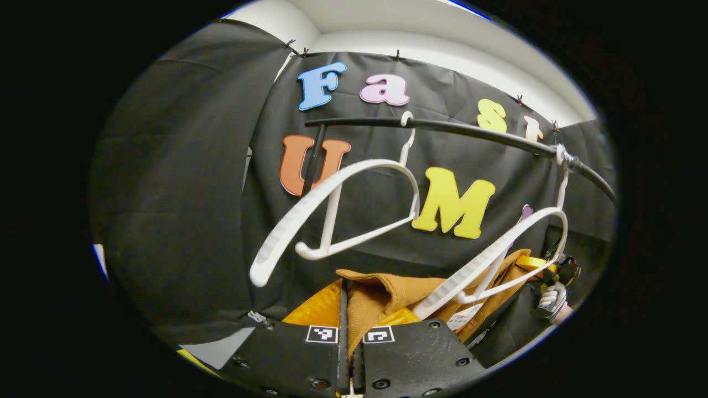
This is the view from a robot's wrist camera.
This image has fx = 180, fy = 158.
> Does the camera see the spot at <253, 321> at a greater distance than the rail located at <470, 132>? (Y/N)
Y
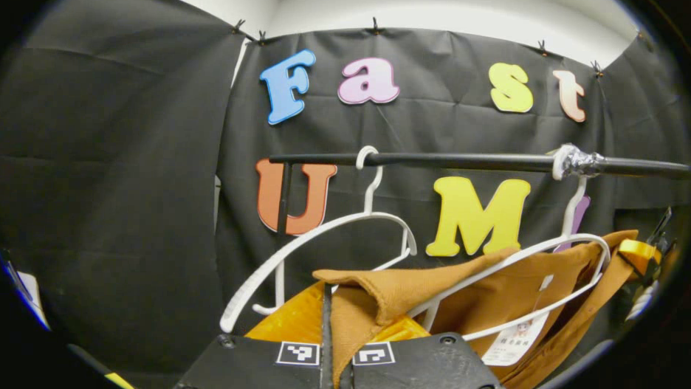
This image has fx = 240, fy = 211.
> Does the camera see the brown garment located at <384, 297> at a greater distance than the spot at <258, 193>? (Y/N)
N
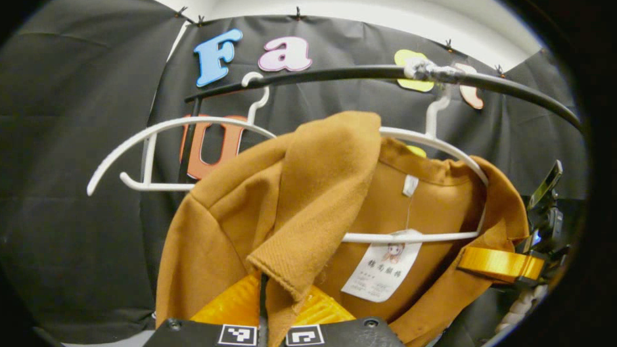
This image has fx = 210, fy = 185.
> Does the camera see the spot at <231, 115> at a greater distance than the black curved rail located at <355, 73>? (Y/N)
Y
